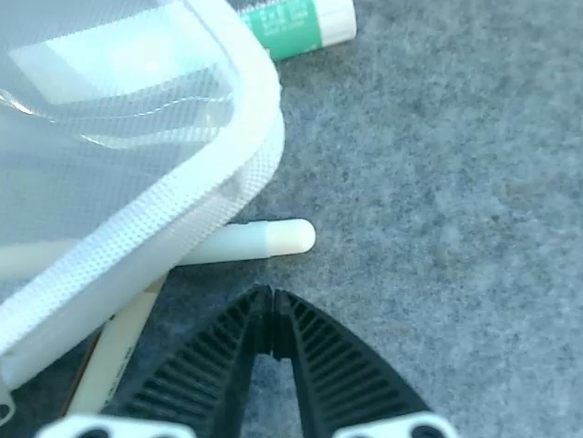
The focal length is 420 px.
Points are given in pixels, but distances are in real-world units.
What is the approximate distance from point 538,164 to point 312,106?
0.255 ft

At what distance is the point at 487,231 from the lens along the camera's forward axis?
134mm

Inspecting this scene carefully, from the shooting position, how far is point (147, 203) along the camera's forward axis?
0.094 m

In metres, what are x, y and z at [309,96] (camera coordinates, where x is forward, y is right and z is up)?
(0.146, 0.006, 0.043)

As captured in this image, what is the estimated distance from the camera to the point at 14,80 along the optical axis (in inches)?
5.84

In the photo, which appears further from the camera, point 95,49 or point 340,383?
point 95,49

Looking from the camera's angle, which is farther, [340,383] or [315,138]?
[315,138]

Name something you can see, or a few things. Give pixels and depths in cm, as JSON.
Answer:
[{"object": "green-and-white glue stick", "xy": [298, 18], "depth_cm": 13.5}, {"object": "white pen", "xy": [261, 239], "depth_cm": 13.0}, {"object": "cream pen", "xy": [113, 352], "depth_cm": 12.9}]

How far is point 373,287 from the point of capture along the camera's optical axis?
135mm

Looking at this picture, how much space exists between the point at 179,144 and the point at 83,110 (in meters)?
0.035

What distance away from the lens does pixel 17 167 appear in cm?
14.8

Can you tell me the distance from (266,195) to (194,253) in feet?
0.100

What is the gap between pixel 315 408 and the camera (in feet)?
0.269

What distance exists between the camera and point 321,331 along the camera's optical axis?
4.11 inches

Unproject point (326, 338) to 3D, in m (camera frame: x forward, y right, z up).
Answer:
(0.102, 0.009, -0.029)

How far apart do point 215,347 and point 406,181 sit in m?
0.081

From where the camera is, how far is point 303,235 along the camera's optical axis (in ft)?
0.428
